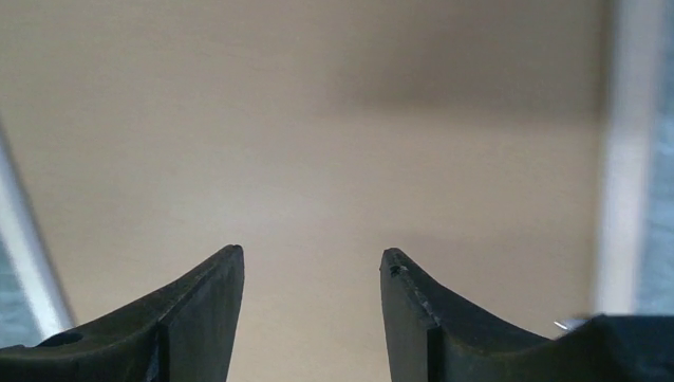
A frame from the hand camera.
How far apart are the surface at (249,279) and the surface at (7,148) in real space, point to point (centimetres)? 15.7 centimetres
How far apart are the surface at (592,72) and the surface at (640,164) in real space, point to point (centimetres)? 5.3 centimetres
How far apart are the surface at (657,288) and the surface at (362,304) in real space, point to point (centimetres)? 16.0 centimetres
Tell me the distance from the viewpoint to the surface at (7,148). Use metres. 0.257 metres
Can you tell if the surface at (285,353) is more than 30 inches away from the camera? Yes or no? no
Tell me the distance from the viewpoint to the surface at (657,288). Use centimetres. 24.6 centimetres
